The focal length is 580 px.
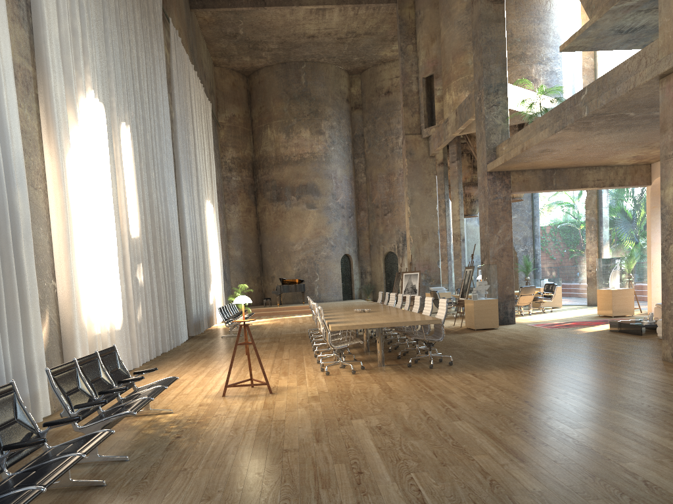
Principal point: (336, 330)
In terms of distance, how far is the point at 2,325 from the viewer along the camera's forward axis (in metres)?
5.60

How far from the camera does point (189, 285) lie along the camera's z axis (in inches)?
630

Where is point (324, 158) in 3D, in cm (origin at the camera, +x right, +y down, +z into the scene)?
(-58, -814, 2736)

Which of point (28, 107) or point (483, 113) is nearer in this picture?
point (28, 107)

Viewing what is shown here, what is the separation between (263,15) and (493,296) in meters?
37.4

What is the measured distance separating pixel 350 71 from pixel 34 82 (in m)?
23.9

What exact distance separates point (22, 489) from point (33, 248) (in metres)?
4.57

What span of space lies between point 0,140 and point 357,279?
77.6ft

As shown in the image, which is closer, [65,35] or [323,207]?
[65,35]

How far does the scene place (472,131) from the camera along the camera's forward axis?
17.8 metres

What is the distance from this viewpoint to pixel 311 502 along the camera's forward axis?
3.73 metres

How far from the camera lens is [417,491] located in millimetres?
3812

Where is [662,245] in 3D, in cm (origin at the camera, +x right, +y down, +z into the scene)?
(452, -118, 800)

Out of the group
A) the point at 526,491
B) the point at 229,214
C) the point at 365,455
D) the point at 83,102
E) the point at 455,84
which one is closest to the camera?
the point at 526,491

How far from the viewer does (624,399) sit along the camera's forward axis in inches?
235

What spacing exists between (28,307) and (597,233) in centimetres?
1773

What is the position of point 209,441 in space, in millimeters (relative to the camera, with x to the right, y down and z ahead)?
(-1166, 1034, 5324)

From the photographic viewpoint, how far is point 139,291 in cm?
1059

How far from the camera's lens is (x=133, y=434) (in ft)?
18.9

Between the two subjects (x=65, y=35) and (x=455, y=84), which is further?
(x=455, y=84)

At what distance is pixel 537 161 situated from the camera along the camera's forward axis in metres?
13.4

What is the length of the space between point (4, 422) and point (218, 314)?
17101mm

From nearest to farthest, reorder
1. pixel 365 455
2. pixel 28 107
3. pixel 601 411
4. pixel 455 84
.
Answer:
1. pixel 365 455
2. pixel 601 411
3. pixel 28 107
4. pixel 455 84
